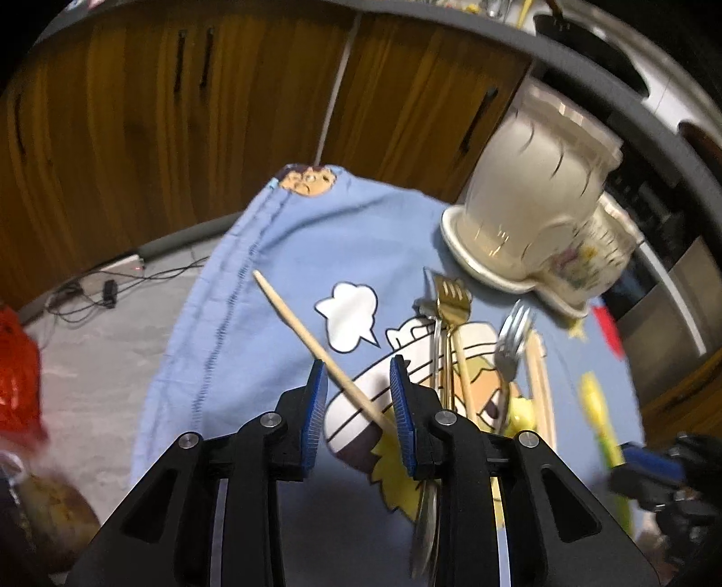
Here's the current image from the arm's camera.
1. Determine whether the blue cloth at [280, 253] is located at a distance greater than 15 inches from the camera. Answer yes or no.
no
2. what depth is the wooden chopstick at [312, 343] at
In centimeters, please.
13.8 centimeters
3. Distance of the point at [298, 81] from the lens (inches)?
21.4 inches
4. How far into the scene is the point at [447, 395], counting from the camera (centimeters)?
14.1 centimeters
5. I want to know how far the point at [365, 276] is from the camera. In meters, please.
0.182 meters
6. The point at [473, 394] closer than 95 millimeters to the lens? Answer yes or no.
no
